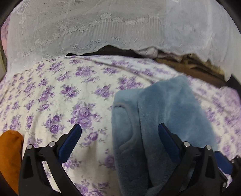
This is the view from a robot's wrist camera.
| lens-to-point [75, 138] distance | 9cm |
| point [52, 44] or point [67, 99] farther away | point [52, 44] |
| point [104, 84] depth value | 27cm |
